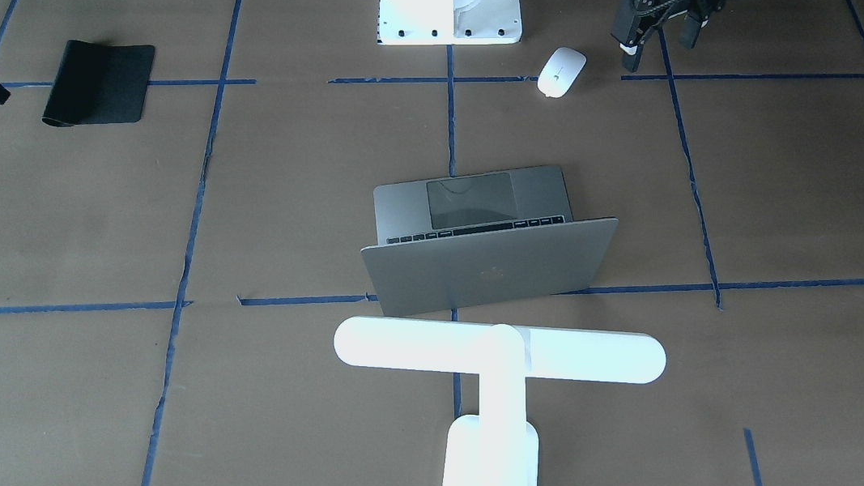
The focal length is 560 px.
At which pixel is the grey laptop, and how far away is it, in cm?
(470, 241), 65.4 cm
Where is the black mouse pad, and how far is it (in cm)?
(94, 83), 95.9 cm
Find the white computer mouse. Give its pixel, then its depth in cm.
(561, 70), 98.6 cm
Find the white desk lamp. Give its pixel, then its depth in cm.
(491, 462), 42.2 cm
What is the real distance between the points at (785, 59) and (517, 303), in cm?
71.0
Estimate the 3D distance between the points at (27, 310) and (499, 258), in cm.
68.8
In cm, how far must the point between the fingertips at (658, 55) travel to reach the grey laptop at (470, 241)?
31.8
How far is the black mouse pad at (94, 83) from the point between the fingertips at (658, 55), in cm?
92.9
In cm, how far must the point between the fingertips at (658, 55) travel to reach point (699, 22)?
5.7
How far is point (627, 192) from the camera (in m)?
0.924
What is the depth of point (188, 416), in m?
0.752
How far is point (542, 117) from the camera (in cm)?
97.3
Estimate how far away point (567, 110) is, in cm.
97.8
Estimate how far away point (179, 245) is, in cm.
84.9
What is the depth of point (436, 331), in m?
0.466
